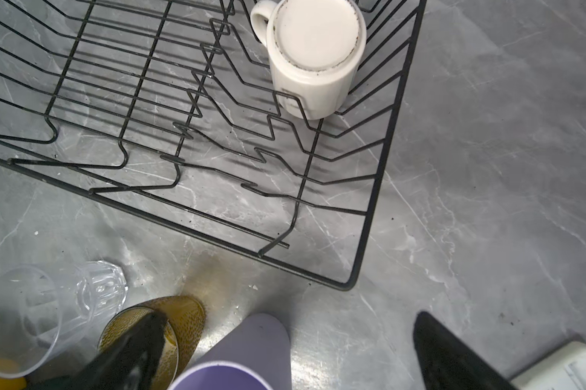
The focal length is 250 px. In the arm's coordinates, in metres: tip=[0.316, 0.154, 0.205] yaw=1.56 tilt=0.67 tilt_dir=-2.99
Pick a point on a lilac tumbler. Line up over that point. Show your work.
Lilac tumbler: pixel (243, 353)
Going straight down, the gripper lands at: (304, 264)
Gap right in the image: about -0.037 m
Gap up in the image: about -0.041 m
Image right, in the arm's axes = (cos(yaw), sin(yaw)) = (cos(1.56), sin(1.56)) = (0.011, 1.000)
Image up, in the arm's axes = (-sin(yaw), cos(yaw)) = (-1.000, 0.011)
Move = gap right * image right + gap up * image up = -0.037 * (0.011, 1.000) + (-0.041) * (-1.000, 0.011) = (0.041, -0.037) m
Goal = tip + move = (0.316, 0.154) + (0.041, -0.037) = (0.357, 0.117) m
Length of the move = sqrt(0.041^2 + (-0.037)^2) = 0.055 m
Lined up to begin with (within 0.02 m)? 0.055 >= 0.02, so no
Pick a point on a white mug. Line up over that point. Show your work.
White mug: pixel (315, 52)
Going straight down, the gripper lands at: (304, 264)
Gap right in the image: about 0.018 m
Gap up in the image: about 0.163 m
Image right, in the arm's axes = (cos(yaw), sin(yaw)) = (cos(1.56), sin(1.56)) = (0.011, 1.000)
Image up, in the arm's axes = (-sin(yaw), cos(yaw)) = (-1.000, 0.011)
Move = gap right * image right + gap up * image up = 0.018 * (0.011, 1.000) + 0.163 * (-1.000, 0.011) = (-0.163, 0.020) m
Goal = tip + move = (0.316, 0.154) + (-0.163, 0.020) = (0.153, 0.174) m
Length of the move = sqrt((-0.163)^2 + 0.020^2) = 0.164 m
Lined up to begin with (within 0.02 m)? 0.164 >= 0.02, so no
